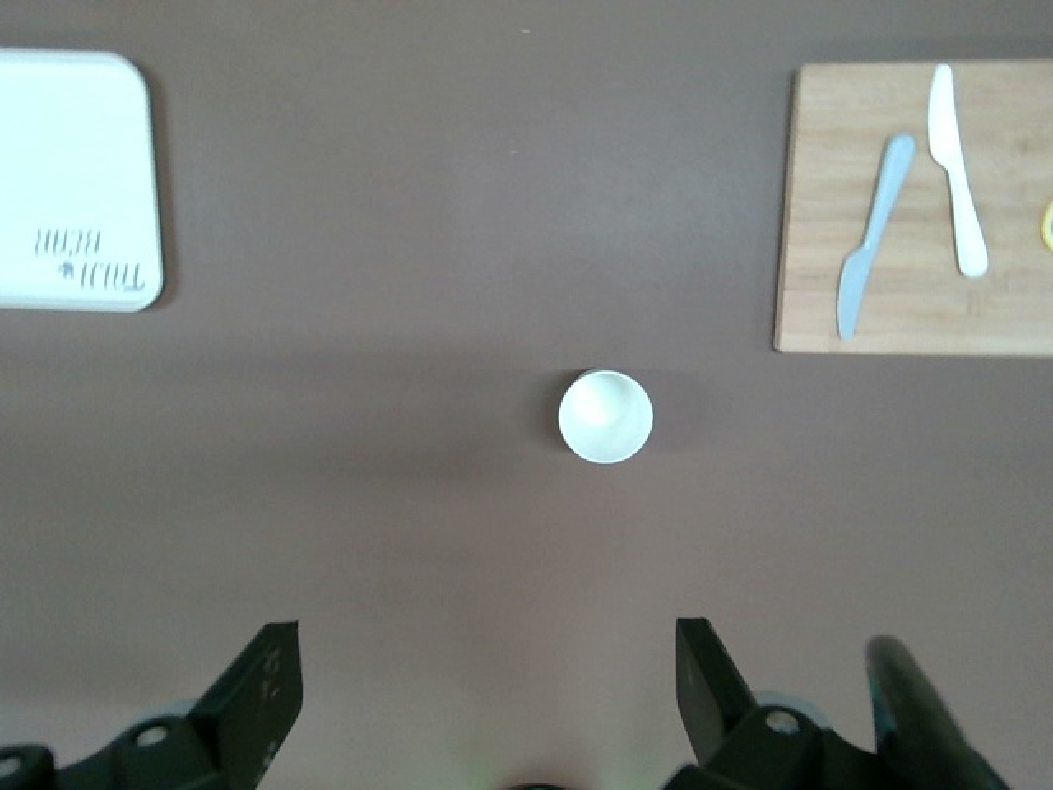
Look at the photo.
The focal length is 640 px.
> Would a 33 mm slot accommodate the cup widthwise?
no
